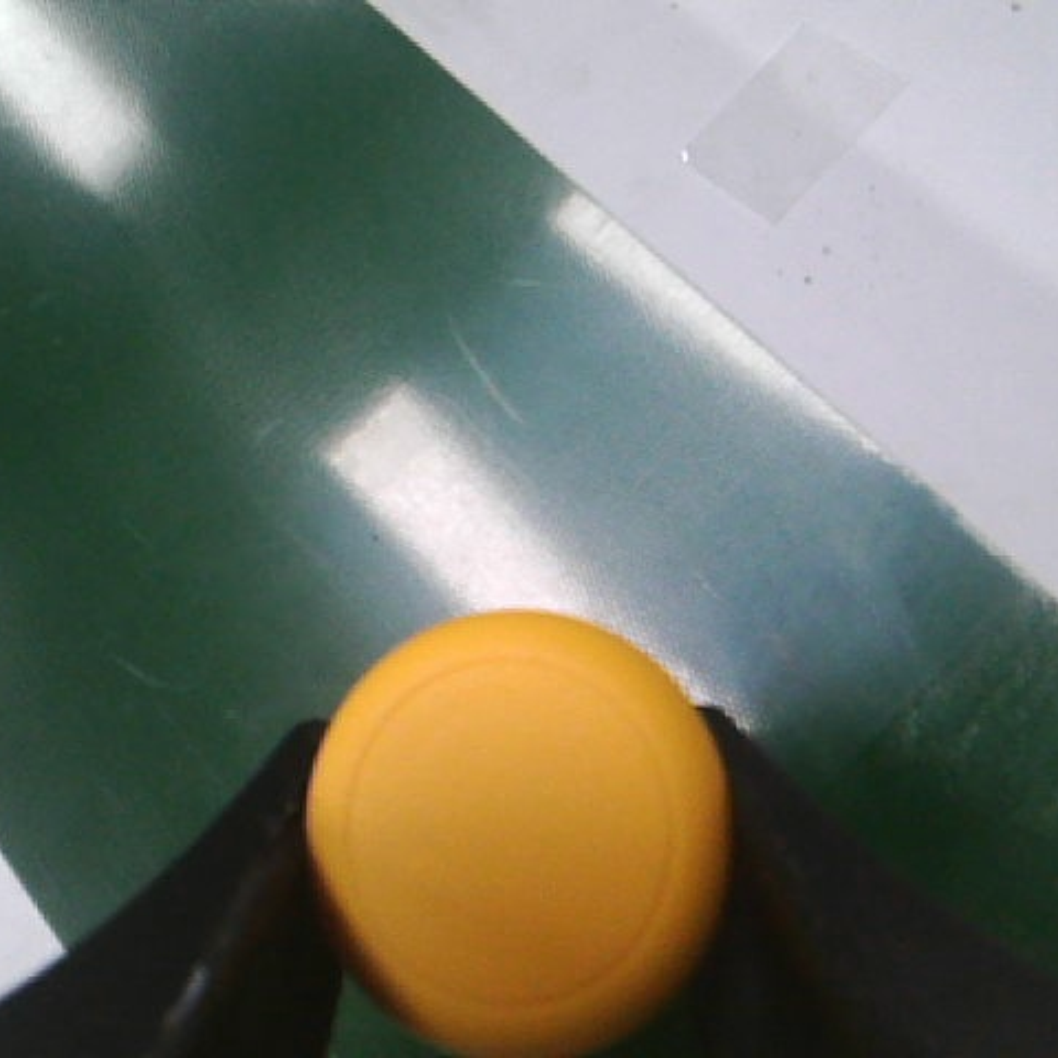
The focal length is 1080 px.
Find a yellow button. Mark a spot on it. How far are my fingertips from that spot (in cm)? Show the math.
Where the fingertips would meet: at (525, 801), depth: about 11.7 cm
Yellow button: at (521, 805), depth: about 9.0 cm
Ahead = object depth - fingertip depth = 9.0 - 11.7 = -2.7 cm
Right of the fingertips: about -0.1 cm
Down from the fingertips: about -0.7 cm
Straight-line distance = sqrt(ahead^2 + right^2 + down^2) = sqrt((-2.7)^2 + (-0.1)^2 + (-0.7)^2) = 2.8 cm
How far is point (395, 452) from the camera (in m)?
0.186
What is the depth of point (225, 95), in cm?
21.2
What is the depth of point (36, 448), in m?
0.199
